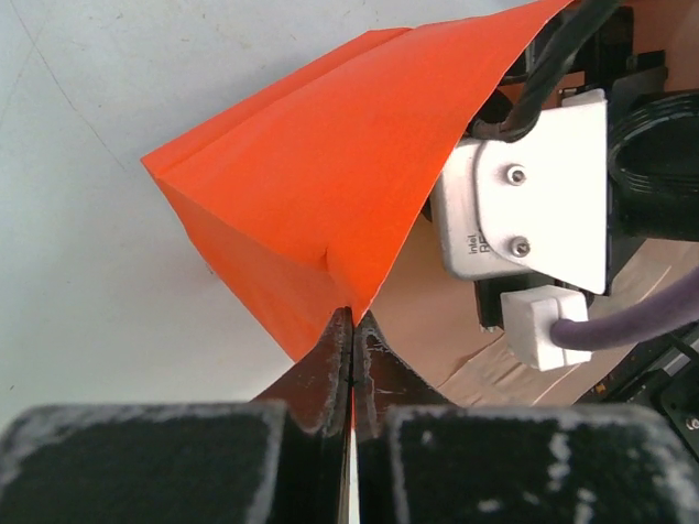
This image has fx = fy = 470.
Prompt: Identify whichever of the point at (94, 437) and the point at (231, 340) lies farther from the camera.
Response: I think the point at (231, 340).

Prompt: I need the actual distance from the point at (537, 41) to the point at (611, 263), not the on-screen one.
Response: Approximately 0.086 metres.

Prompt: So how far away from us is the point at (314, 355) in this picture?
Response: It's roughly 0.104 metres from the lens.

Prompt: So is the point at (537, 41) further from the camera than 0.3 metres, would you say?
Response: no

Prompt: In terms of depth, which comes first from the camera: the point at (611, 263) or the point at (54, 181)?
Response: The point at (611, 263), by the look of it.

